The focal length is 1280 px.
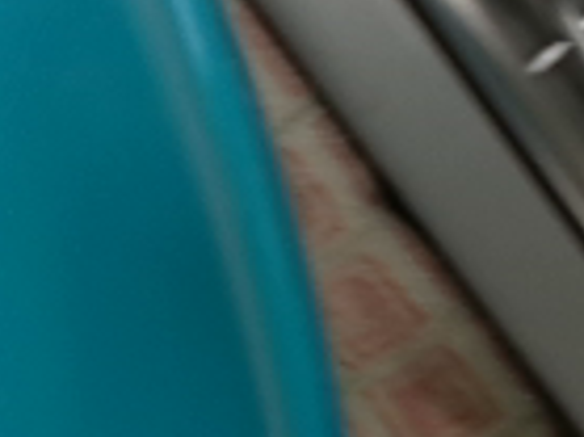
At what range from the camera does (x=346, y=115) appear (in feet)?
0.629

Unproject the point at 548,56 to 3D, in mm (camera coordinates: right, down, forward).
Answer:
(50, -32, 258)

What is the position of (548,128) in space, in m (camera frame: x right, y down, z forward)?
(0.036, -0.013, 0.185)

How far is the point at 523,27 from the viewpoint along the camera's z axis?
26.0cm

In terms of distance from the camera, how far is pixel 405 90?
0.602 ft

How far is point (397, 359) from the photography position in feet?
0.707

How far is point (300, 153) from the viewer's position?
0.207 metres

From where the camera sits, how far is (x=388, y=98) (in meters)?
0.184

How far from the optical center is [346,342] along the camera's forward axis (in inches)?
8.52

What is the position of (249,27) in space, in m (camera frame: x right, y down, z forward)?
(-0.007, -0.030, 0.204)

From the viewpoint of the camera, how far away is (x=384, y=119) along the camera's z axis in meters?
0.185

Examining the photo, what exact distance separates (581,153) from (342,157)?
0.129 ft

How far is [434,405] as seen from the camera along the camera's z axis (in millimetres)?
215
